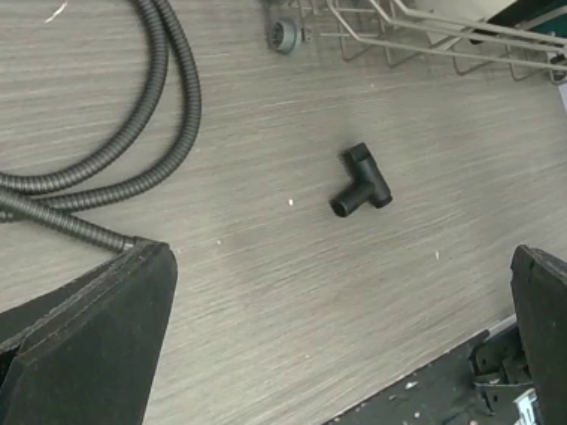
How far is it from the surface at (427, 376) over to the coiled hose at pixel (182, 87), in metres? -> 0.357m
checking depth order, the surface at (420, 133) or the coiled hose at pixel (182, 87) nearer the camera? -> the coiled hose at pixel (182, 87)
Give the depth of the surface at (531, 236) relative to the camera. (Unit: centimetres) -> 70.8cm
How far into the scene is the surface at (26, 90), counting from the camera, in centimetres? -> 43.0cm
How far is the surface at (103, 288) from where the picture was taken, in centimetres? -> 11.3cm
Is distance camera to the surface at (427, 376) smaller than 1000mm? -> yes
